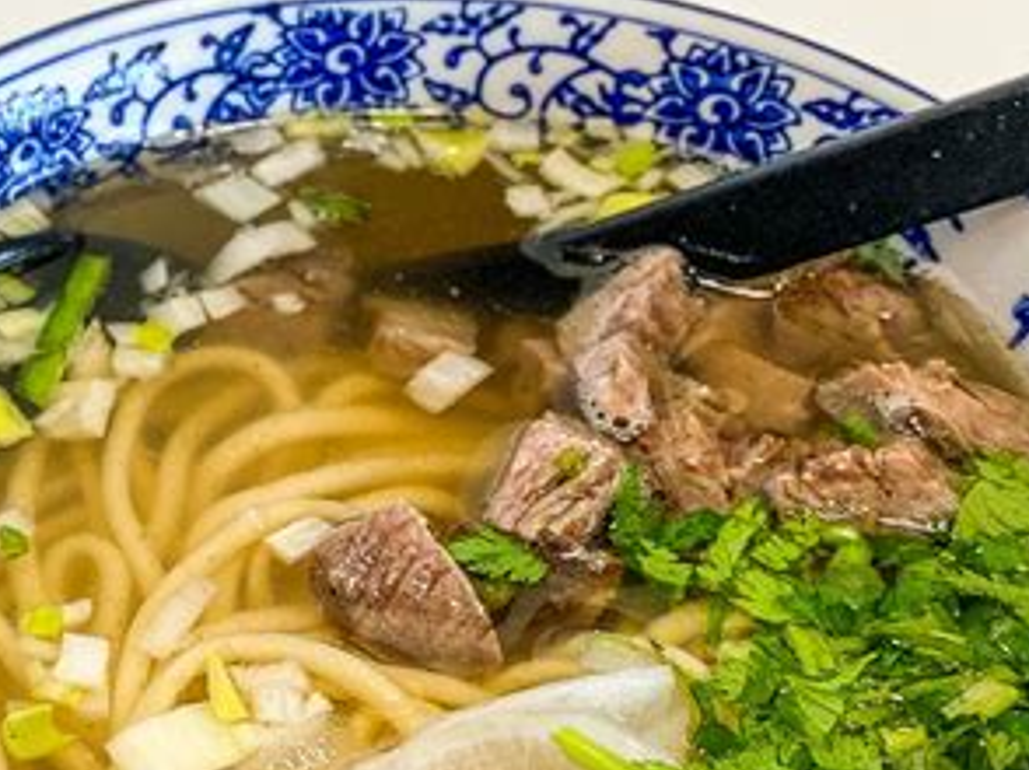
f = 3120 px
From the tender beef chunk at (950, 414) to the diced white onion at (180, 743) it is 12.0 cm.
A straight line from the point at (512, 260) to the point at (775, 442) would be 6.0 cm long.
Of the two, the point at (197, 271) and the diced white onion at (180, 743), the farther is the point at (197, 271).
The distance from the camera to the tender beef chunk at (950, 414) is 44.1 cm.
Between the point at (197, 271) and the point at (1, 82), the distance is 4.2 cm.
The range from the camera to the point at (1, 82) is 46.9 cm.
